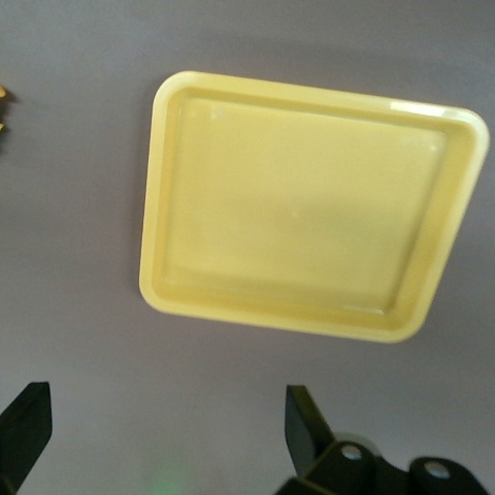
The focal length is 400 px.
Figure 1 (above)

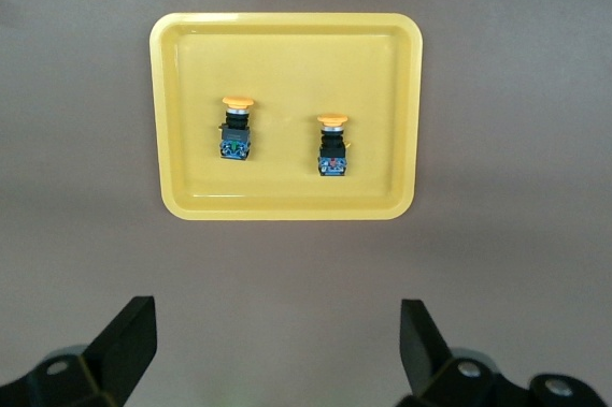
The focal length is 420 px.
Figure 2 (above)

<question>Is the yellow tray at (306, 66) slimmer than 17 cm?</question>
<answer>Nope</answer>
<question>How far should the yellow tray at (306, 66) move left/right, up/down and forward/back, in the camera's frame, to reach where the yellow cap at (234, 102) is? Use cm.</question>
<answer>Left by 9.0 cm, down by 4.9 cm, back by 1.2 cm</answer>
